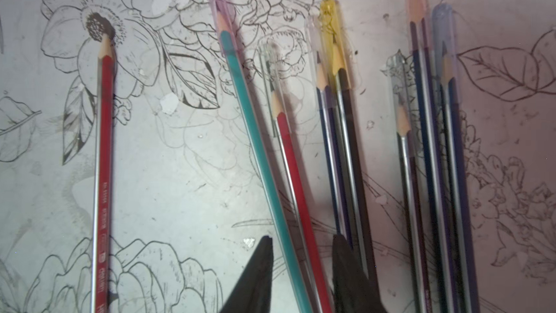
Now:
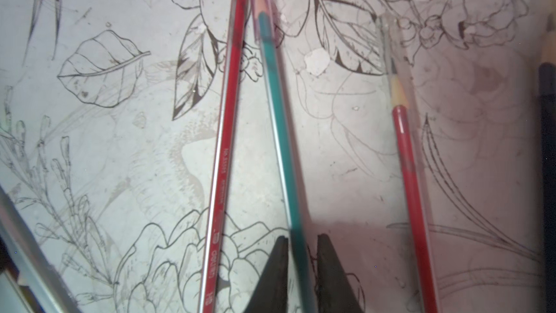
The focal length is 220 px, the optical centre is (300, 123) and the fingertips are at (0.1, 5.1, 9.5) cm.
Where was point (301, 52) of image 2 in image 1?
[157, 97]
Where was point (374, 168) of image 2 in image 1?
[218, 182]
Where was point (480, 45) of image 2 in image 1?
[281, 77]
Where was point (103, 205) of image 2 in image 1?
[10, 246]
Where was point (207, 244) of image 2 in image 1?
[94, 264]
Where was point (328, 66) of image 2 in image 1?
[178, 106]
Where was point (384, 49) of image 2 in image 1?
[216, 88]
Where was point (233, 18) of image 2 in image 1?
[101, 78]
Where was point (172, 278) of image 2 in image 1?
[71, 300]
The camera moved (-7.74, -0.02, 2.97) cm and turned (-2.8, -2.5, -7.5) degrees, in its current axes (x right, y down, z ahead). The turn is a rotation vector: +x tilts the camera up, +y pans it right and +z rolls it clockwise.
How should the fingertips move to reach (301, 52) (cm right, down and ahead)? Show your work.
Match in image 1: (157, 97)
Lens distortion: small
Corrected for the turn = (157, 97) rotated by (2.8, 2.5, 7.5) degrees = (174, 69)
Parallax in x = 174 - 301 = -127 px
Pixels from centre = 174 - 300 = -126 px
Depth = (focal length × move right - pixels from centre × move ahead) / parallax = (220 × (-7.74) - (-126) × 2.97) / (-127) = (-1702.8 - (-374.22)) / (-127) = -1328.58 / (-127) = 10.5 cm
Right of the camera ≈ 0.0 cm
Down from the camera ≈ -3.2 cm
From the fingertips = (right, down, depth) - fingertips = (0.0, -3.2, 10.5) - (0.1, 5.1, 9.5) = (-0.1, -8.3, 1.0) cm
Between the fingers? no
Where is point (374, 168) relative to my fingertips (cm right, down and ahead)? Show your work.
Match in image 1: (218, 182)
Lens distortion: small
Corrected for the turn = (218, 182) rotated by (2.8, 2.5, 7.5) degrees = (223, 160)
Parallax in x = 223 - 374 = -151 px
Pixels from centre = 223 - 300 = -77 px
Depth = (focal length × move right - pixels from centre × move ahead) / parallax = (220 × (-7.74) - (-77) × 2.97) / (-151) = (-1702.8 - (-228.69)) / (-151) = -1474.11 / (-151) = 9.8 cm
Right of the camera = (x - centre x) × depth / focal length = (374 - 300) × 9.8 / 220 = 3.3 cm
Down from the camera = (y - centre y) × depth / focal length = (168 - 123) × 9.8 / 220 = 2.0 cm
From the fingertips = (right, down, depth) - fingertips = (3.3, 2.0, 9.8) - (0.1, 5.1, 9.5) = (3.2, -3.1, 0.3) cm
Between the fingers? no
